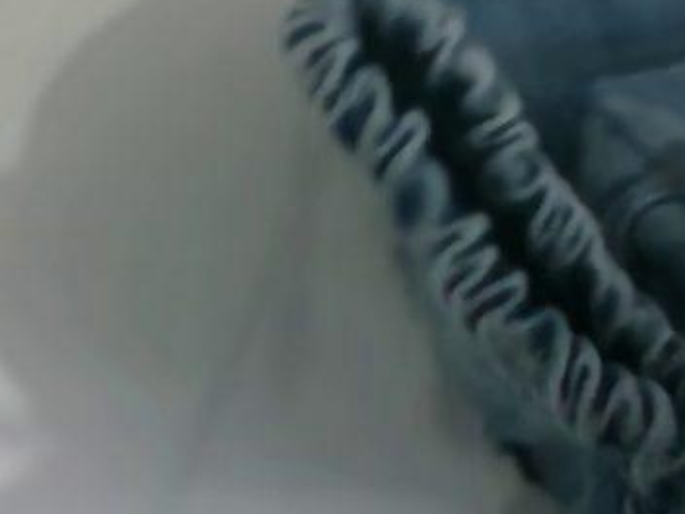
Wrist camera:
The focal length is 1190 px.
The spot at (121,343) is at a depth of 30.9 cm.
The range from the camera to the spot at (86,474) is 29.8 cm.
distance from the spot at (53,176) to the spot at (244,30) is roughly 7.0 cm
The camera sees the spot at (47,476) at a depth of 29.5 cm.
